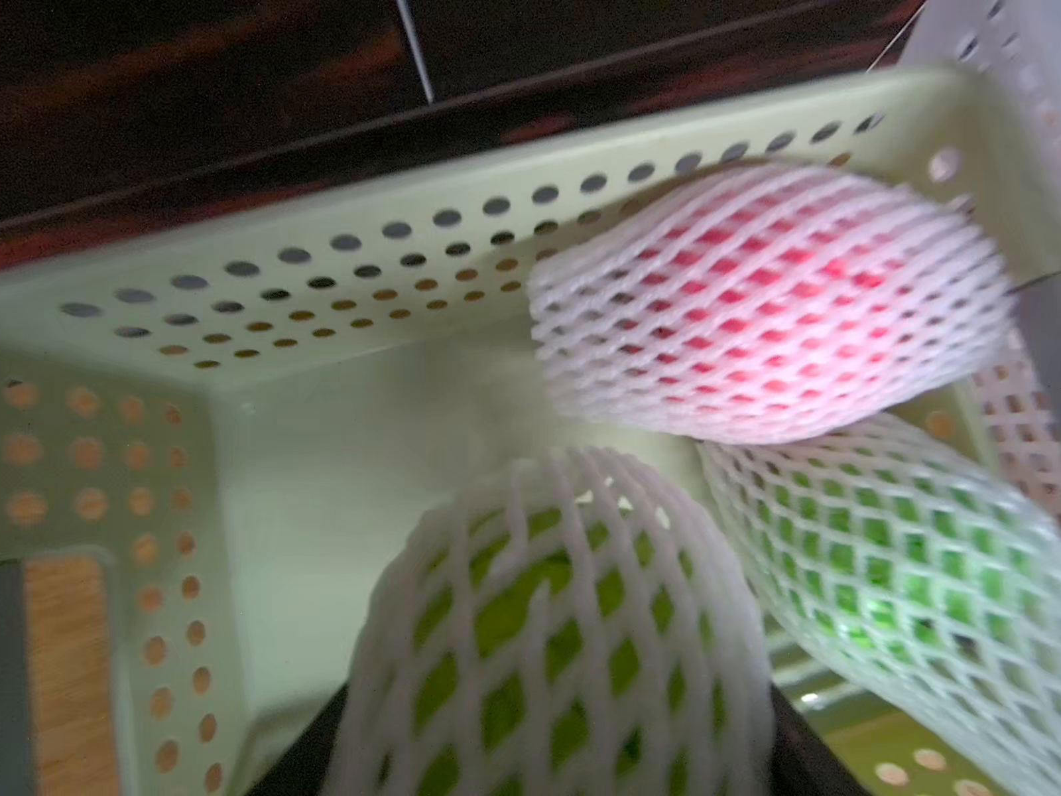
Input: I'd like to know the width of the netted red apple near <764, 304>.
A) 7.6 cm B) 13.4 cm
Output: A
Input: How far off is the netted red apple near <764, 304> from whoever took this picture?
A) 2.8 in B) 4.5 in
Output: B
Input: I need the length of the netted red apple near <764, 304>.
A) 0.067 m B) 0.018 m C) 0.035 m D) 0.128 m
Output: D
